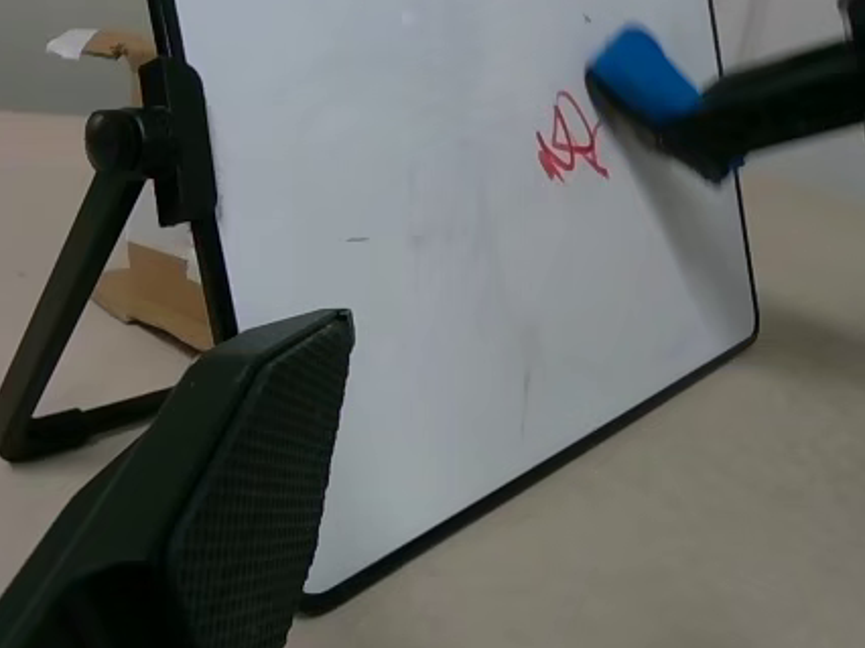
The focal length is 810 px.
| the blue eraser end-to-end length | 1.4 in. |
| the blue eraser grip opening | 1.0 in. |
